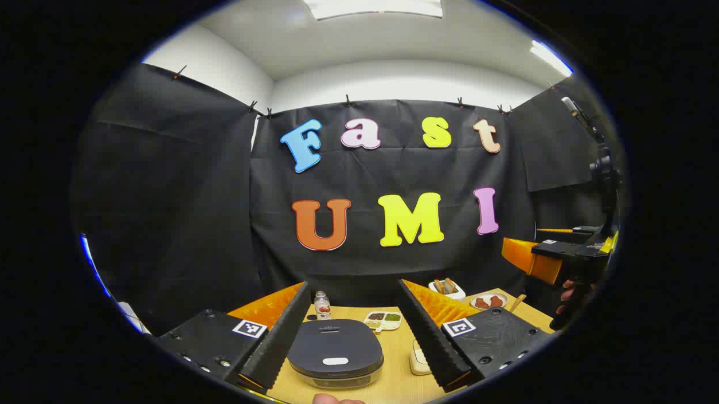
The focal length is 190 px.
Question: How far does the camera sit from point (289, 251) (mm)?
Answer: 871

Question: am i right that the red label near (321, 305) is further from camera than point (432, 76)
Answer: No.

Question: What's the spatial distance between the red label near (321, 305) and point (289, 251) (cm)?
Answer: 40.2

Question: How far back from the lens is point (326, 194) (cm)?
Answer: 91.1

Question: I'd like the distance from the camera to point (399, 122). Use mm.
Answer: 919

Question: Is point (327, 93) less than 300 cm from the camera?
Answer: Yes.

